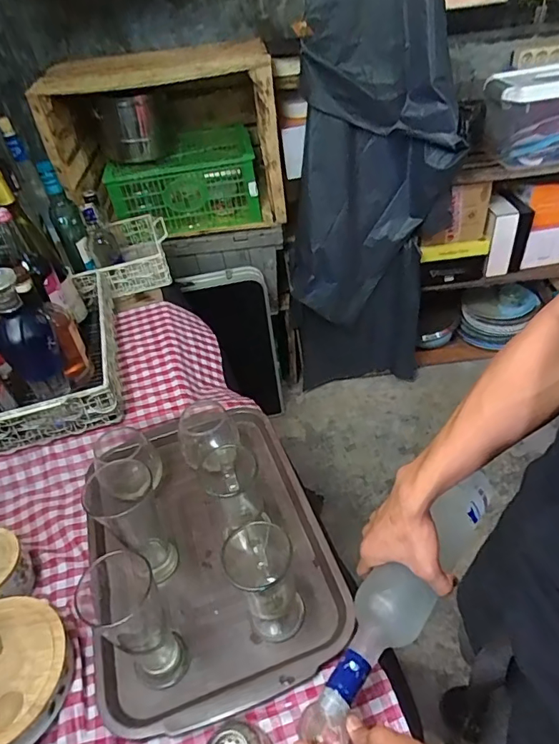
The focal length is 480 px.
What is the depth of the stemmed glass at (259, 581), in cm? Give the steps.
Endpoints: (240, 527), (294, 635)
Real size: about 13.9 cm
Size in pixels = sqrt((294 - 240)^2 + (635 - 527)^2) = 121 px
Distance from the camera = focal length * real size / size in pixels = 480 * 13.9 / 121 = 55.1 cm
